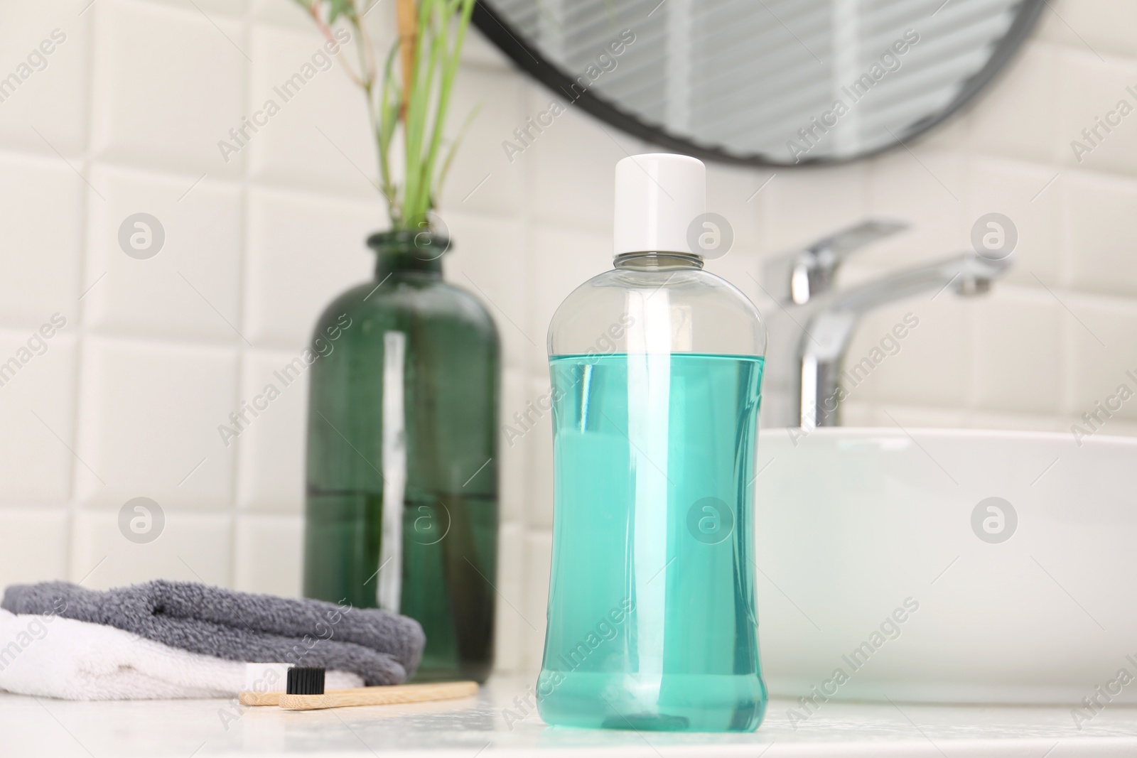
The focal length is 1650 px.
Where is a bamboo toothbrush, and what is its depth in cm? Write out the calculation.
Position in the image: (357, 697)
Opposite edges: (241, 695), (475, 692)
Size in the image = sqrt((475 - 241)^2 + (695 - 692)^2) = 234 px
Physical size ≈ 9.0 cm
Distance = focal length * physical size / size in the image = 1650 * 9.0 / 234 = 63.5 cm
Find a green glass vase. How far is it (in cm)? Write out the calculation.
Position in the image: (406, 454)
Opposite edges: (392, 232), (423, 678)
Size in the image = sqrt((423 - 392)^2 + (678 - 232)^2) = 447 px
Physical size ≈ 22.0 cm
Distance = focal length * physical size / size in the image = 1650 * 22.0 / 447 = 81.2 cm
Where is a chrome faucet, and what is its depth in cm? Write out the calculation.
Position in the image: (852, 303)
Opposite edges: (795, 356), (972, 251)
Size in the image = sqrt((972 - 795)^2 + (356 - 251)^2) = 206 px
Physical size ≈ 11.3 cm
Distance = focal length * physical size / size in the image = 1650 * 11.3 / 206 = 90.5 cm
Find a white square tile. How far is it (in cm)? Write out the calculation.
Position in the image: (172, 266)
Opposite edges: (128, 170), (197, 337)
Size in the image = sqrt((197 - 128)^2 + (337 - 170)^2) = 181 px
Physical size ≈ 9.5 cm
Distance = focal length * physical size / size in the image = 1650 * 9.5 / 181 = 86.6 cm
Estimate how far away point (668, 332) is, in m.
0.59
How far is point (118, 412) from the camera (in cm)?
85.7
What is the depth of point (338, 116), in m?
0.94
